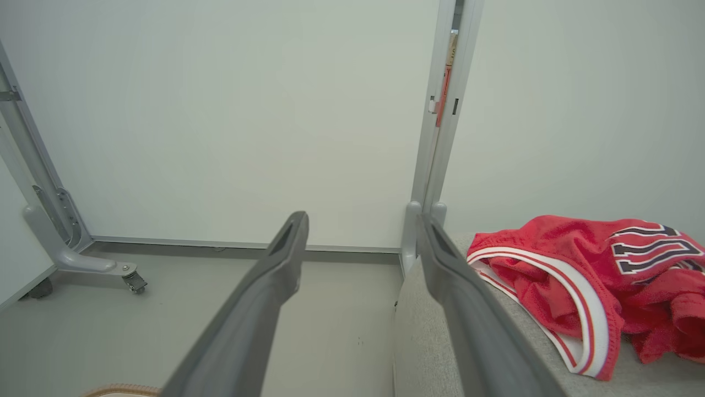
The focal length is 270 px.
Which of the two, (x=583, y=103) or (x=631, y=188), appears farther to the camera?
(x=631, y=188)

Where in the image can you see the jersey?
(578, 265)

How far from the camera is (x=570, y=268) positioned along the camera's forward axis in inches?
9.47

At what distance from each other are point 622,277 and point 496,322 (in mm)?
254

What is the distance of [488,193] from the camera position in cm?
69.9

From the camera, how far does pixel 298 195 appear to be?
2.331ft

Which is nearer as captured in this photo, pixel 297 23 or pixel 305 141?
pixel 297 23

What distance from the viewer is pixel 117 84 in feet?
1.915

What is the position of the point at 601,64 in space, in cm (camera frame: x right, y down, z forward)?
(53.1, -28.6, 54.9)

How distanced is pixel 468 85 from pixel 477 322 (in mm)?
627

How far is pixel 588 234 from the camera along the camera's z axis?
0.844 ft

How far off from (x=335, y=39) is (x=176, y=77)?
0.357m

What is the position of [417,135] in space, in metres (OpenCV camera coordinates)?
(0.154, -0.148, 0.636)

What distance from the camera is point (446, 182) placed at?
27.09 inches

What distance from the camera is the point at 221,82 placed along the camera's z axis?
23.02 inches

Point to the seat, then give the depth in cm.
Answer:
(424,342), 31.4 cm

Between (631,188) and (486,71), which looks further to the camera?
(631,188)

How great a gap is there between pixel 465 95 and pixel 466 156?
144mm

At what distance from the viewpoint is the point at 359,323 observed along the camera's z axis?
2.134 feet
